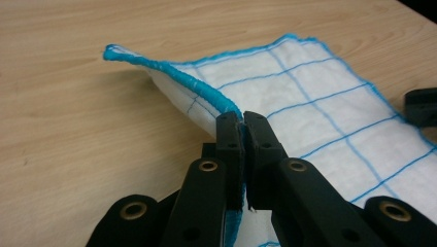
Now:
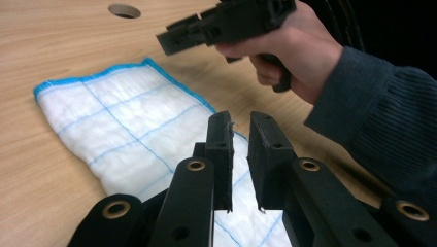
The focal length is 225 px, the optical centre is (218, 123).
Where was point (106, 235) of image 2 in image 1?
on the gripper
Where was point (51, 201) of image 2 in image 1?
hidden
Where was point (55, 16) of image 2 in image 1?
out of view
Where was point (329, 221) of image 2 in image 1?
on the gripper
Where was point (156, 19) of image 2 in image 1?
out of view
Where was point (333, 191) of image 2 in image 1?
on the gripper
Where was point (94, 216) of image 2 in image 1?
on the gripper
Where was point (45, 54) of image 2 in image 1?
[228, 17]
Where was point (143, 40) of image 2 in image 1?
[299, 14]
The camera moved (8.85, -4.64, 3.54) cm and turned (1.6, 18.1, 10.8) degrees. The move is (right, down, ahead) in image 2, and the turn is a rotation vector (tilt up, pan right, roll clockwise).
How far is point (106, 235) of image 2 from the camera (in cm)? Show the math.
Match in image 1: it moves with the camera, so can't triangulate
Depth: about 5.0 cm
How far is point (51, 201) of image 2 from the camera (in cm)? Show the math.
Match in image 1: hidden, so can't triangulate
Depth: about 15.8 cm
